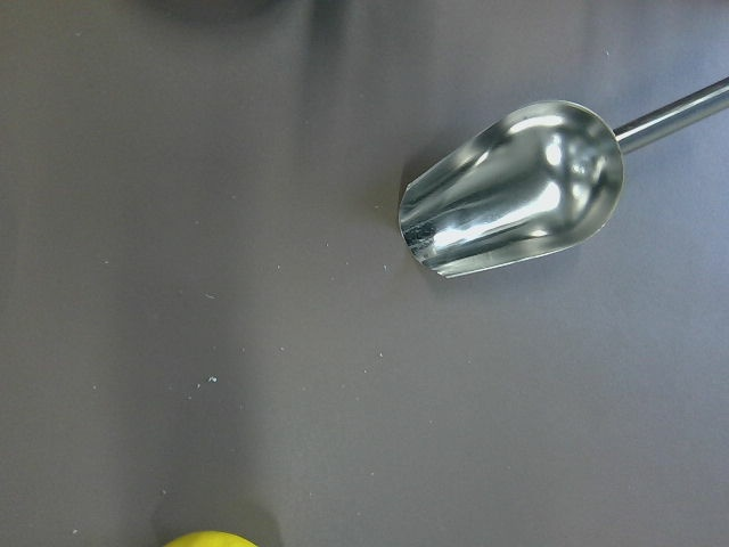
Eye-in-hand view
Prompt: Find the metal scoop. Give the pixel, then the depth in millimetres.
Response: (x=514, y=189), 353 mm

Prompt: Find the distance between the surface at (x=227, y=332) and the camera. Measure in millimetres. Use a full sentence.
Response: The surface at (x=227, y=332) sits 369 mm from the camera.

